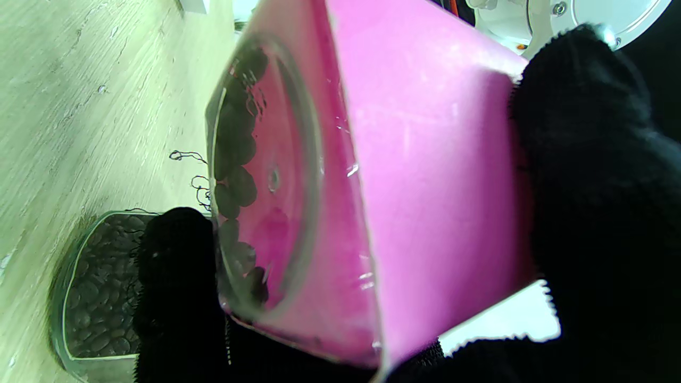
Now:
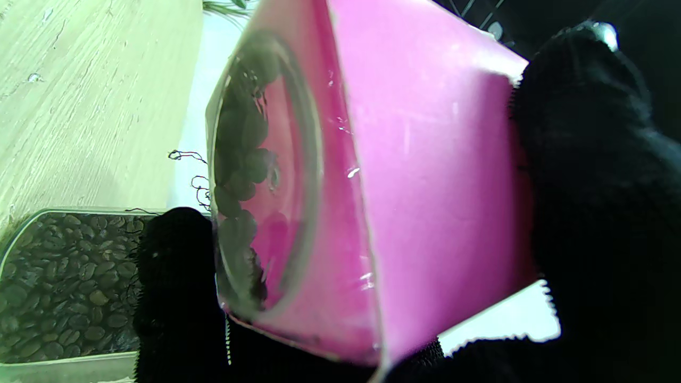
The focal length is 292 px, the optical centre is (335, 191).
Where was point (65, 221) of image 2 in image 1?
[129, 221]
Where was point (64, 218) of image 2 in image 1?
[128, 220]
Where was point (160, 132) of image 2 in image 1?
[199, 144]
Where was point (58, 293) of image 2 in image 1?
[126, 289]
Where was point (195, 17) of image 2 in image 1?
[228, 37]
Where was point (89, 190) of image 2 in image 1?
[143, 196]
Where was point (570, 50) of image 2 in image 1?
on the gripper
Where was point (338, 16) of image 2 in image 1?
moved
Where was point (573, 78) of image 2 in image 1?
on the gripper
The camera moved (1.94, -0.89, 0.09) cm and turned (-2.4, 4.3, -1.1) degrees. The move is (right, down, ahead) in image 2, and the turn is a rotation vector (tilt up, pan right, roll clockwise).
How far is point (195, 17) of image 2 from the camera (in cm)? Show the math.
Same point in image 1: (228, 37)
Lens distortion: small
Corrected for the turn = (228, 37) rotated by (2.4, -4.3, 1.1) degrees = (203, 13)
Shift in x = 203 - 195 = 8 px, too small to triangulate
Estimated depth ≈ 70.1 cm
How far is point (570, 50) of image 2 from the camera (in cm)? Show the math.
Same point in image 1: it moves with the camera, so can't triangulate
Estimated depth ≈ 6.5 cm
